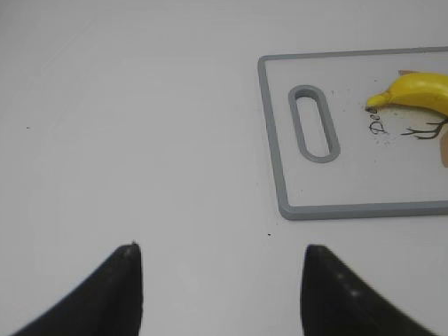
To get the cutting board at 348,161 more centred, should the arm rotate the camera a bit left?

no

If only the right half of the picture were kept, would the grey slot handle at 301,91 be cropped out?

no

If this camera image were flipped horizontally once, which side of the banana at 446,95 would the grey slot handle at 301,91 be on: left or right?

right

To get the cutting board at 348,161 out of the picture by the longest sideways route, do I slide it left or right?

left

